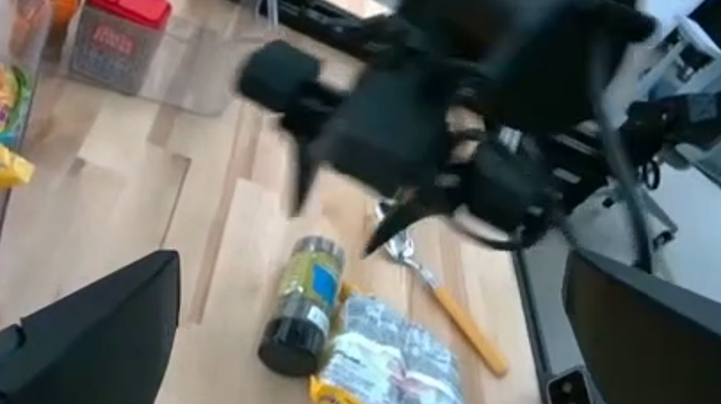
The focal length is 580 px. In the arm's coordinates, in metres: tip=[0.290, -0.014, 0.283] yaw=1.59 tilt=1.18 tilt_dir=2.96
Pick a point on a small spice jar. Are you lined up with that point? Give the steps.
Small spice jar: at (298, 305)
Going straight down, the gripper lands: below the picture
Offset right in the picture ≈ 0.090 m
Offset up in the picture ≈ 0.161 m
Picture right, in the arm's axes = (cos(yaw), sin(yaw)) = (cos(1.59), sin(1.59)) = (-0.019, 1.000)
Picture up, in the arm's axes = (-sin(yaw), cos(yaw)) = (-1.000, -0.019)
Move = offset right · picture right + offset up · picture up = 0.090 · (-0.019, 1.000) + 0.161 · (-1.000, -0.019) = (-0.163, 0.087) m
New position = tip + move = (0.290, -0.014) + (-0.163, 0.087) = (0.127, 0.073) m
Length of the move = √((-0.163)² + 0.087²) = 0.185 m
Lined up (within 0.02 m)? 0.185 ≥ 0.02, so no
